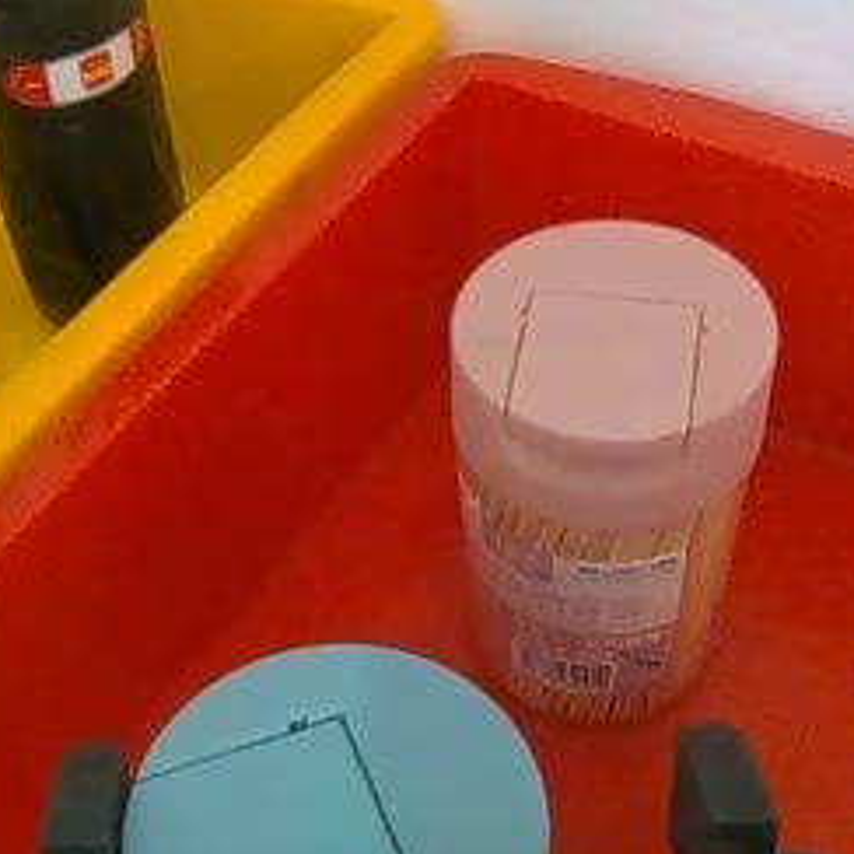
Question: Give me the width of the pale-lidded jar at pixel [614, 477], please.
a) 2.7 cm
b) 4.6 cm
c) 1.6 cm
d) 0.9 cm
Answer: b

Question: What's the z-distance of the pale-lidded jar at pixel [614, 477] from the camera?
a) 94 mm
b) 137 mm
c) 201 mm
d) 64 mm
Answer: c

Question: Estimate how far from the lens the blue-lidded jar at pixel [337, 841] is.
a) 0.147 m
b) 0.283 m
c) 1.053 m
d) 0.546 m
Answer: a

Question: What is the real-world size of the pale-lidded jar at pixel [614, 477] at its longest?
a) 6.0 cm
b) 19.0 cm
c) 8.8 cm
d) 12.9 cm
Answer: c

